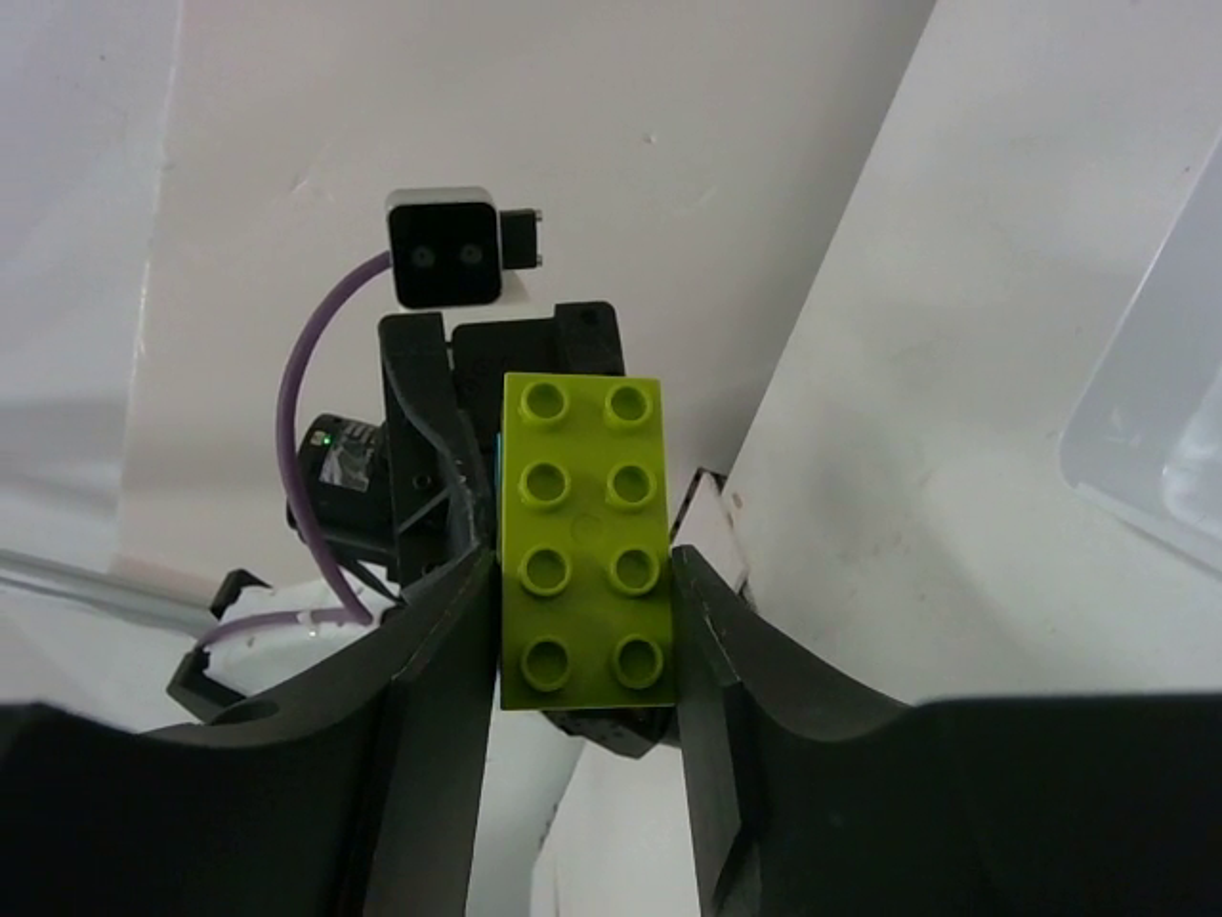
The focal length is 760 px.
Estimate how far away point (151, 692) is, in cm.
83.1
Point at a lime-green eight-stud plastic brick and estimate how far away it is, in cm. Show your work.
Position in the image: (583, 547)
Edge pixels: (583, 376), (588, 710)
Span in the image = √((588 - 583)² + (710 - 376)²) = 334 px
Physical span ≈ 6.2 cm
Distance = focal length · physical span / span in the image = 760 · 6.2 / 334 = 14.1 cm
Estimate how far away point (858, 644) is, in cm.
40.8
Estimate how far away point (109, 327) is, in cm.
68.1
